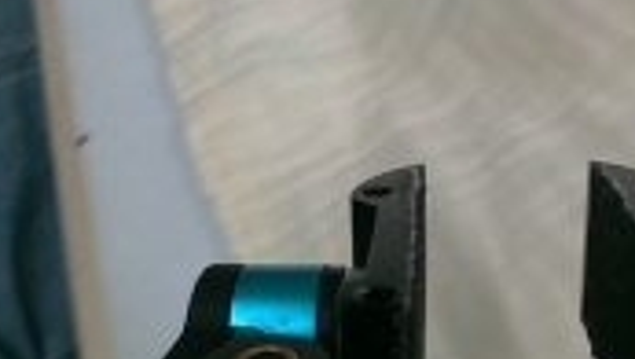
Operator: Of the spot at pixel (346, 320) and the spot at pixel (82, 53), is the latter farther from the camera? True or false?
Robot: True.
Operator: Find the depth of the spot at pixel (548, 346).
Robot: 15.3 centimeters.
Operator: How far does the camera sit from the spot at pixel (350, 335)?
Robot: 7.2 centimeters.
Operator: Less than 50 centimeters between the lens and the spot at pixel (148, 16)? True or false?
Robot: True.
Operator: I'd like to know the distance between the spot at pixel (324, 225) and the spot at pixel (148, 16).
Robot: 9.2 centimeters.
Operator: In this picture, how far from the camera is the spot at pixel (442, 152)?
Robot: 18.6 centimeters.
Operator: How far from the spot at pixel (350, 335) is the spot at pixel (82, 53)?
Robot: 17.8 centimeters.
